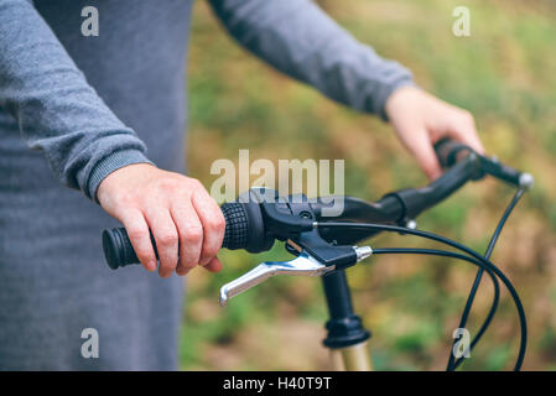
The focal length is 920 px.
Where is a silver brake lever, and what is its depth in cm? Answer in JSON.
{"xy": [282, 269], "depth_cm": 84.5}
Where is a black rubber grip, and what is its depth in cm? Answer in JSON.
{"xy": [129, 256], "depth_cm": 82.2}
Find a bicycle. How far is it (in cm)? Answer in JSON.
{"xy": [341, 248], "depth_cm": 87.1}
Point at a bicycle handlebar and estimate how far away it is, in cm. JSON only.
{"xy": [304, 214], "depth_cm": 90.5}
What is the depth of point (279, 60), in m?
1.30
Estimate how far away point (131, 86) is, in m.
1.20
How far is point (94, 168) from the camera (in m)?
0.85
